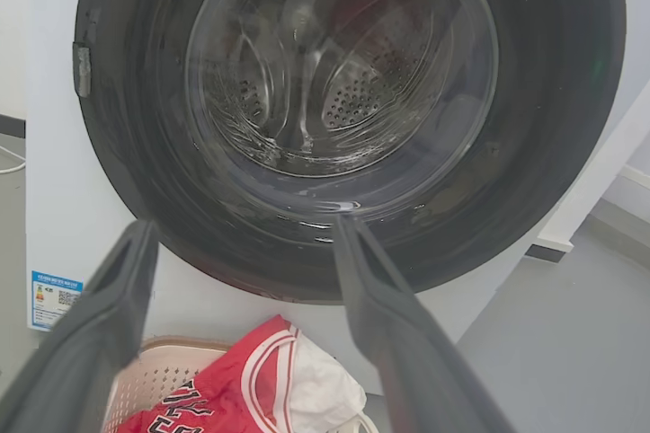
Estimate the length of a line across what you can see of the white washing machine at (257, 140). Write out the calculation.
Physical span ≈ 57.1 cm
Opposite edges: (27, 140), (596, 140)
Span in pixels = 596 - 27 = 569 px
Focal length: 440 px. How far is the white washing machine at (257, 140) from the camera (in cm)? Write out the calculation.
Distance from the camera = focal length × physical span / span in pixels = 440 × 57.1 / 569 = 44.2 cm
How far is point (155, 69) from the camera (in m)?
0.42
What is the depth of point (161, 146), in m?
0.45
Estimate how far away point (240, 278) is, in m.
0.52
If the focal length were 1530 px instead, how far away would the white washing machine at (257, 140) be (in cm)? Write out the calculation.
Distance from the camera = focal length × physical span / span in pixels = 1530 × 57.1 / 569 = 153.5 cm
